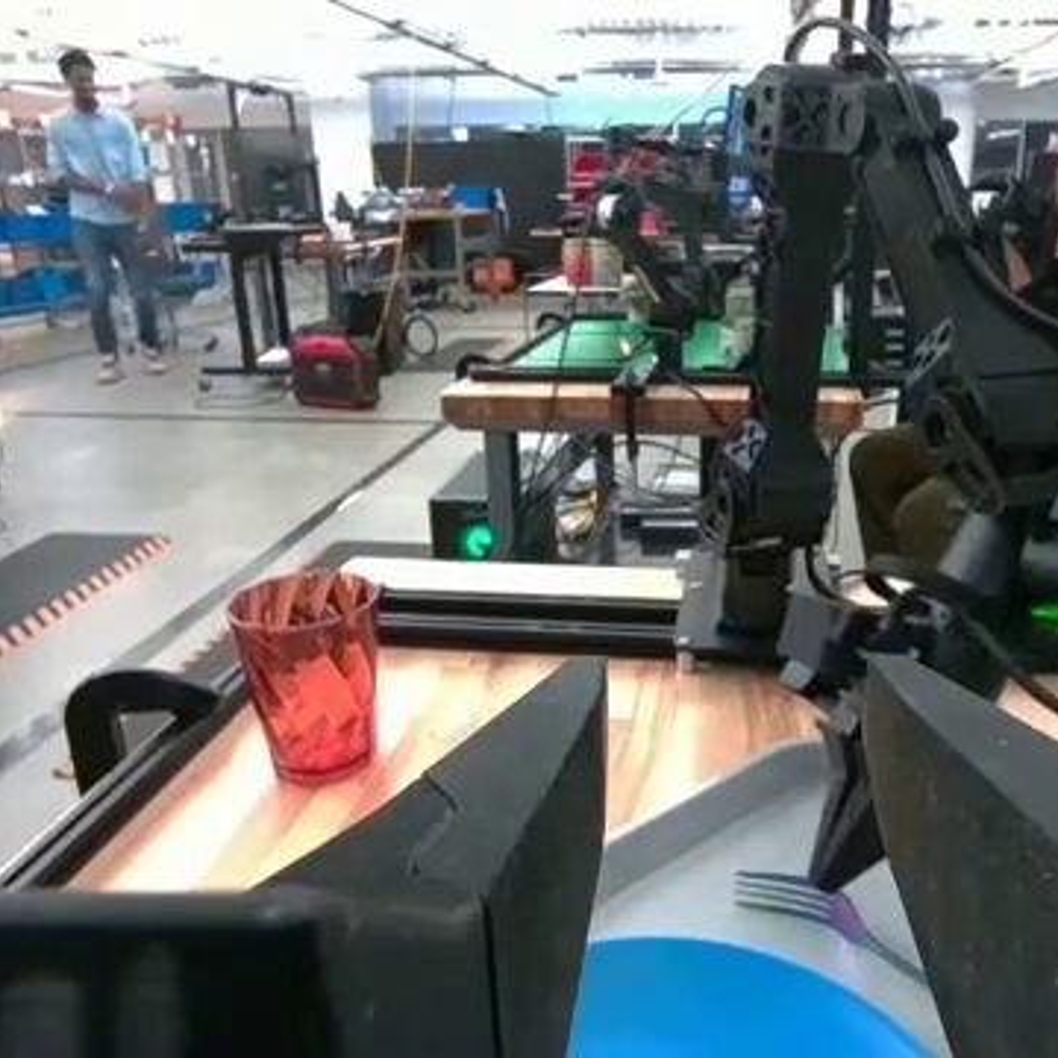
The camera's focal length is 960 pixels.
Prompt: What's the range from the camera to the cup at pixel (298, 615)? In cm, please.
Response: 61.5 centimeters.

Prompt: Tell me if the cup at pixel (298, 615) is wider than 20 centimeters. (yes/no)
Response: No.

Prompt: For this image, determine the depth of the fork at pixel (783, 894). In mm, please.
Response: 502 millimeters.

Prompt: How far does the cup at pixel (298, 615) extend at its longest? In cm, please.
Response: 13.3 centimeters.

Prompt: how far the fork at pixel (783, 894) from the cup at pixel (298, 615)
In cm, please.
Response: 34.9 centimeters.

